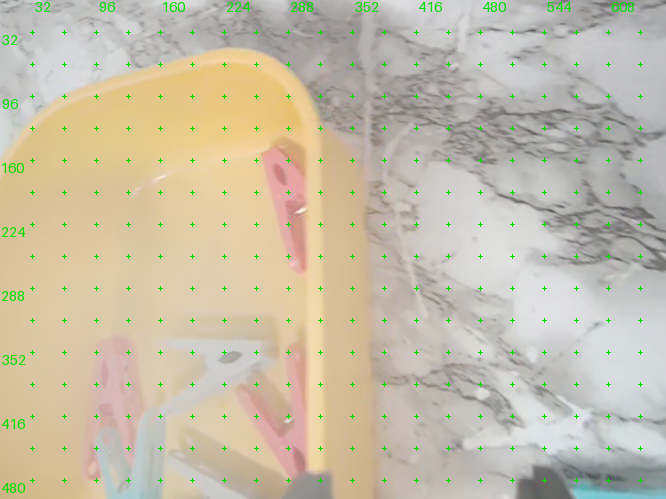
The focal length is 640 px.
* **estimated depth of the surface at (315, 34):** 310 millimeters
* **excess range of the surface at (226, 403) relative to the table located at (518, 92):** 39 millimeters
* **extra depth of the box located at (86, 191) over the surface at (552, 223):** 78 millimeters
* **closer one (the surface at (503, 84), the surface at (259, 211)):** The surface at (503, 84)
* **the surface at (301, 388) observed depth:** 272 millimeters
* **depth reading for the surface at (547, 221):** 240 millimeters
